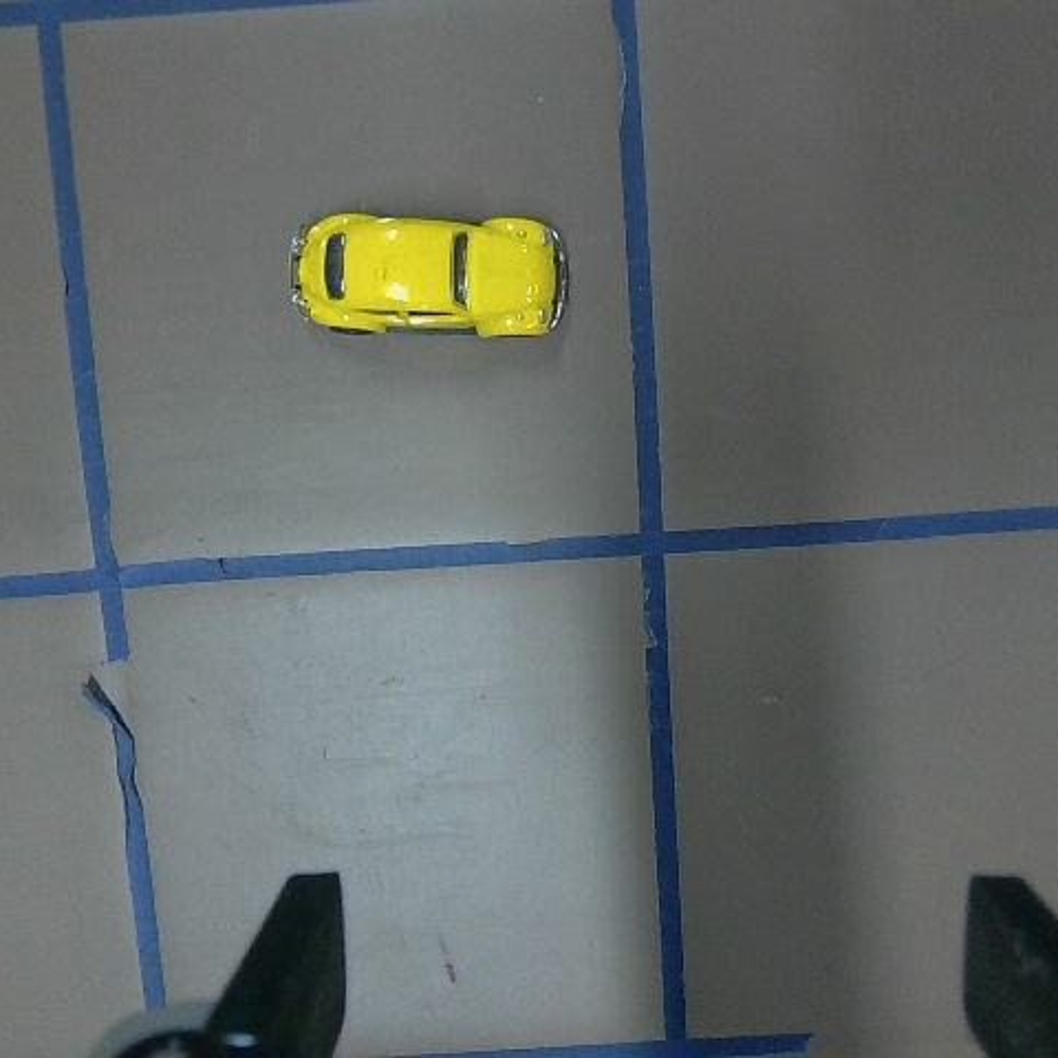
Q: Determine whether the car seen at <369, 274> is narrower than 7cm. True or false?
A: True
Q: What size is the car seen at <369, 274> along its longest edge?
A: Roughly 11.5cm
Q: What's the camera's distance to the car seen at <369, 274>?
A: Roughly 41.3cm
